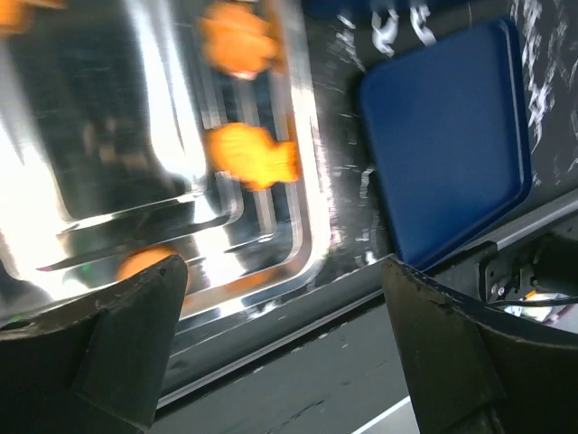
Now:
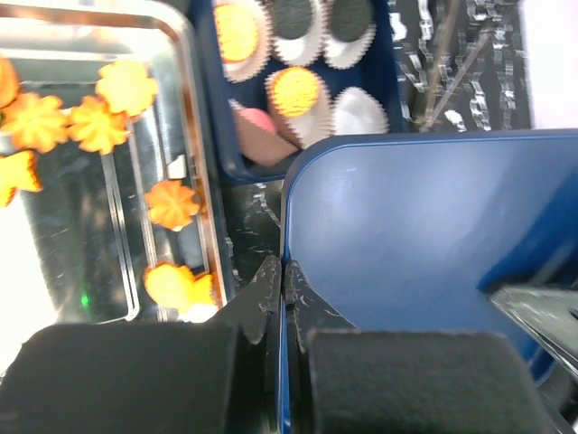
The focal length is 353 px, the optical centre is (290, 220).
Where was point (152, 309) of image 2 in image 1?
[218, 186]
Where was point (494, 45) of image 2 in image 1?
out of view
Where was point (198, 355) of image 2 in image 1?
on the gripper
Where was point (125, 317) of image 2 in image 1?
[186, 195]
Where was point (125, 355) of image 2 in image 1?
on the gripper
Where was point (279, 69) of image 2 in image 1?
out of view
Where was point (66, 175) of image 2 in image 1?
out of view
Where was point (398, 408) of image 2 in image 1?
on the gripper
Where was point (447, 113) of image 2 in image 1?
out of view
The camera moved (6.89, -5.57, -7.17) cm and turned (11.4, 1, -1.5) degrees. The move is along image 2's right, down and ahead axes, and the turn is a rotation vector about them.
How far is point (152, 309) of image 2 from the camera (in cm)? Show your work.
Match in image 1: (218, 186)
Lens distortion: small
Corrected for the turn = (218, 186) rotated by (-11.4, -1, 1.5) degrees = (212, 254)
Disparity in x = 212 - 152 = 60 px
Pixels from centre = 212 - 290 = -78 px
Depth = (focal length * move right - pixels from centre * move ahead) / disparity = (353 * 6.89 - (-78) * (-7.17)) / 60 = (2432.17 - 559.26) / 60 = 1872.91 / 60 = 31.2 cm
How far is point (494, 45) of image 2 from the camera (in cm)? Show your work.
Match in image 1: out of view, so can't triangulate
Depth by eye ~ 49.9 cm
